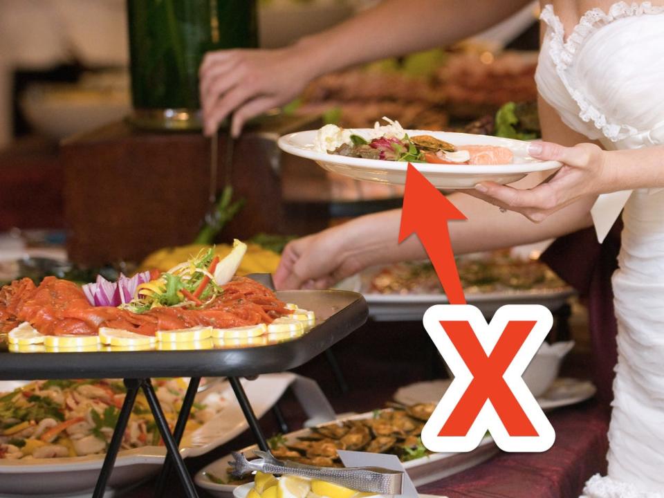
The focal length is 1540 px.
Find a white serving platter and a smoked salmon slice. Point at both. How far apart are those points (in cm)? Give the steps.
White serving platter: pixel (427, 170), depth ≈ 146.7 cm
Smoked salmon slice: pixel (487, 154), depth ≈ 153.8 cm
Offset across the image ≈ 6.7 cm
Depth offset = 153.8 - 146.7 = 7.1 cm
Distance = √(offset across the image² + depth offset²) = √(6.7² + 7.1²) = 9.8 cm
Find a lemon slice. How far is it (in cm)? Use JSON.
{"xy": [124, 337], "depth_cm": 146.9}
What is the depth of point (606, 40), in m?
1.707
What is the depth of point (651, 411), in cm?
181.8
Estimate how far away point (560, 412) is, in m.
2.166
